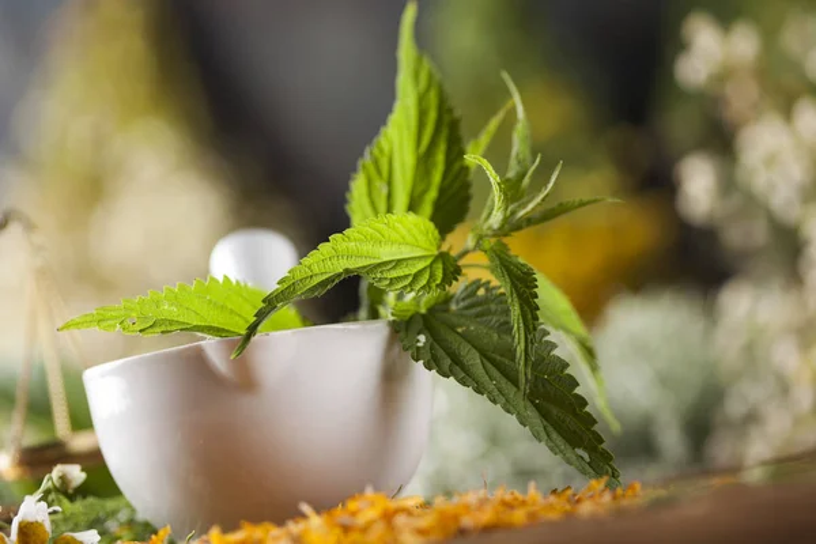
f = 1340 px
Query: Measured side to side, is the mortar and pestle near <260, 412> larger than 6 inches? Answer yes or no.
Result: No
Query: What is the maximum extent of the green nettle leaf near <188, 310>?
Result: 3 inches
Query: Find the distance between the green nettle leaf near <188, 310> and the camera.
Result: 15 inches
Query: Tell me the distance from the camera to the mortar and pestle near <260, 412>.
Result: 15 inches
